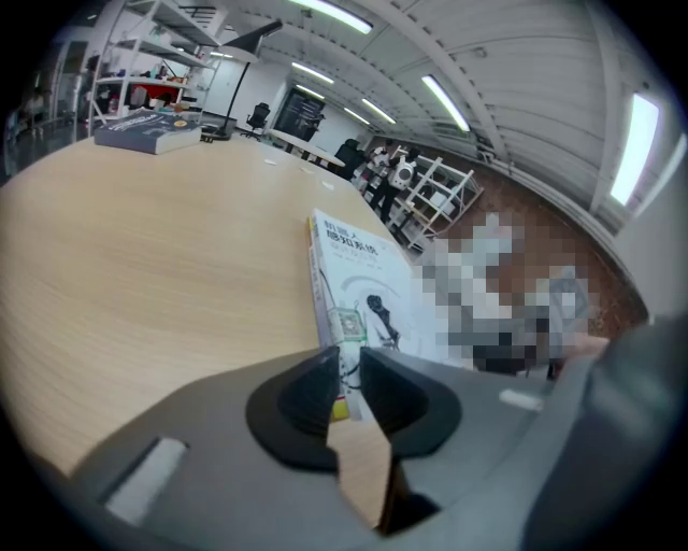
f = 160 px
Q: How far is the surface at <354, 358> from where the picture was taken?
A: 11.4 cm
Q: Need depth of the surface at <417, 193> from the camera.
A: 336.8 cm
Q: the depth at the surface at <243, 219>?
A: 18.8 cm
